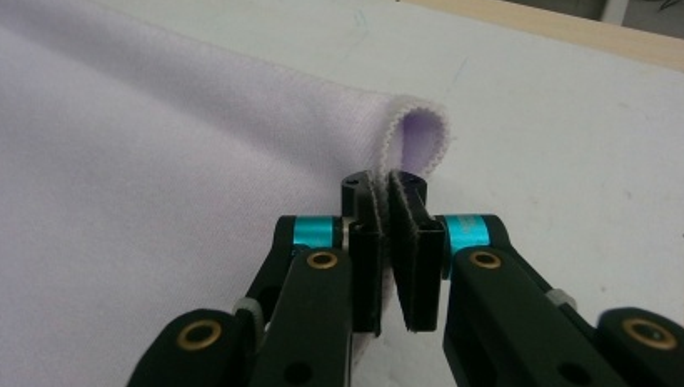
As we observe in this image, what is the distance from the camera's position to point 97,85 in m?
0.197

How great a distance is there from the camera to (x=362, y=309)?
0.079 meters

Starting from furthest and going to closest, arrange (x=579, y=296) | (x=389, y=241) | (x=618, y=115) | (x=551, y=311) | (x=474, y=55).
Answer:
1. (x=474, y=55)
2. (x=618, y=115)
3. (x=579, y=296)
4. (x=389, y=241)
5. (x=551, y=311)

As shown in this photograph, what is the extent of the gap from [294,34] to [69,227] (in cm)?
18.1

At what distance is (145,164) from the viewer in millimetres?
173

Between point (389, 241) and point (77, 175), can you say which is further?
point (77, 175)

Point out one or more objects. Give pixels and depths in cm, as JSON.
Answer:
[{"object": "towel", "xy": [159, 157], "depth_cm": 17.3}]

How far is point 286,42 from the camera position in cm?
25.0

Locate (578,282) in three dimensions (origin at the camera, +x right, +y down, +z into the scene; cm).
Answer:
(9.5, 3.6, 14.5)

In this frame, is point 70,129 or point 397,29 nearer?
point 70,129

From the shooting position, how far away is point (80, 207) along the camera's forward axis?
0.579ft

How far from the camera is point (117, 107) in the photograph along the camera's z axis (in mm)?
190

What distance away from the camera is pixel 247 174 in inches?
6.41

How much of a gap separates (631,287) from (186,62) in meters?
0.216

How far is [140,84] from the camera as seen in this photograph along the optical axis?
0.189 metres

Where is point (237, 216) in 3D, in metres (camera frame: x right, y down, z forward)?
(-0.045, 0.010, 0.156)

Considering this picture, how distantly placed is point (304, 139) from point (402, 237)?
7.9 centimetres
